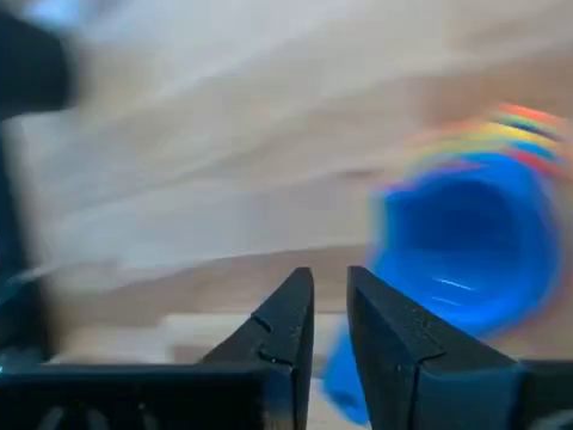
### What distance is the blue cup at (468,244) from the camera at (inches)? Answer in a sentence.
The camera sees the blue cup at (468,244) at a depth of 5.5in.

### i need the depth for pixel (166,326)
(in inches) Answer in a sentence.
Looking through the camera, pixel (166,326) is about 13.5in away.

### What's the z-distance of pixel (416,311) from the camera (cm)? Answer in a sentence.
From the viewpoint of this photo, pixel (416,311) is 7.7cm away.

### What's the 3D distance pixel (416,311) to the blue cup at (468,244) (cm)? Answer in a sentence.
The blue cup at (468,244) lies at a distance from pixel (416,311) of about 7.7cm.

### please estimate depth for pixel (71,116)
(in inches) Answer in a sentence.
Pixel (71,116) is at a depth of 15.2in.

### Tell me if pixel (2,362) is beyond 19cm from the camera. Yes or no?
yes

